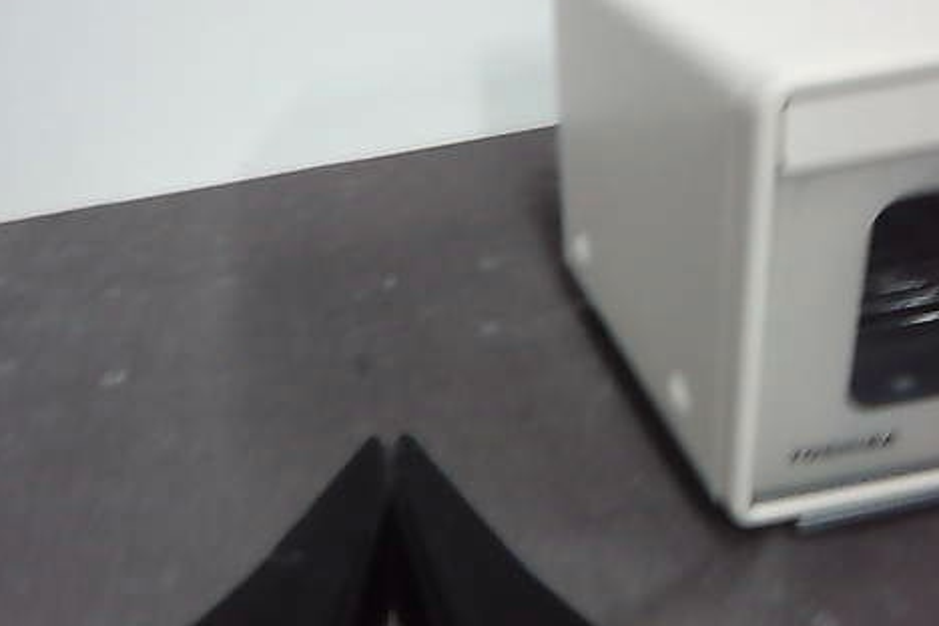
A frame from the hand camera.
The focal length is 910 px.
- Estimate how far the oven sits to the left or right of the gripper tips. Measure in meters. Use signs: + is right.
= 0.123
